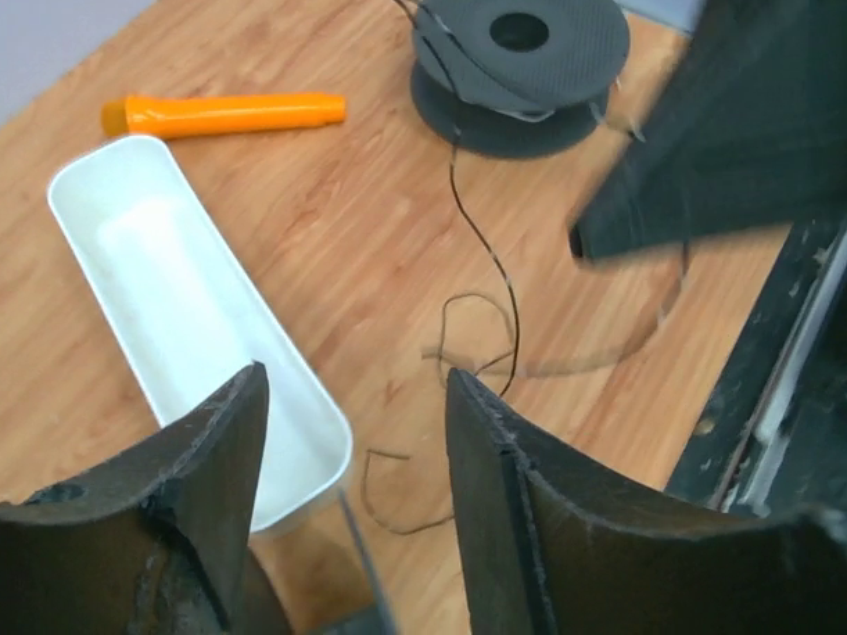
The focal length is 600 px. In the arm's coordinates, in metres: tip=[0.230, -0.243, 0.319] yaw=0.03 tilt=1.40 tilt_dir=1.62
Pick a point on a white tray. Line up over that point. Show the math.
White tray: pixel (193, 322)
Going straight down, the gripper lands at: (400, 548)
Offset right in the picture ≈ -0.168 m
Offset up in the picture ≈ 0.177 m
Picture right, in the arm's axes = (cos(yaw), sin(yaw)) = (cos(0.03), sin(0.03)) = (1.000, 0.030)
Picture up, in the arm's axes = (-sin(yaw), cos(yaw)) = (-0.030, 1.000)
Move = offset right · picture right + offset up · picture up = -0.168 · (1.000, 0.030) + 0.177 · (-0.030, 1.000) = (-0.173, 0.172) m
New position = tip + move = (0.230, -0.243) + (-0.173, 0.172) = (0.057, -0.071) m
Distance to move = √((-0.173)² + 0.172²) = 0.244 m
Lined up to begin with (within 0.02 m)? 0.244 ≥ 0.02, so no
